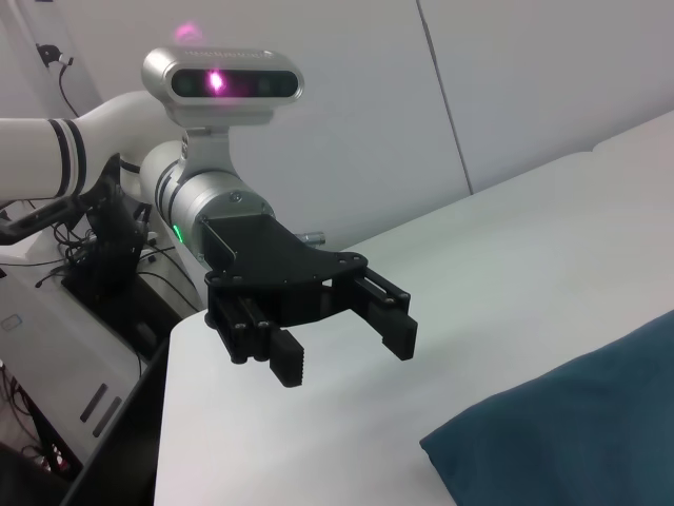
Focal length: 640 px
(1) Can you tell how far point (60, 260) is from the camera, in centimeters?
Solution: roughly 153.4 cm
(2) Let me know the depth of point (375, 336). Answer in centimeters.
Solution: roughly 60.6 cm
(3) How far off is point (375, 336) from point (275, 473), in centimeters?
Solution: roughly 17.5 cm
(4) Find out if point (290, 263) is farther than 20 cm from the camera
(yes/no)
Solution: yes
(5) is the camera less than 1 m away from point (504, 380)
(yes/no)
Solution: yes
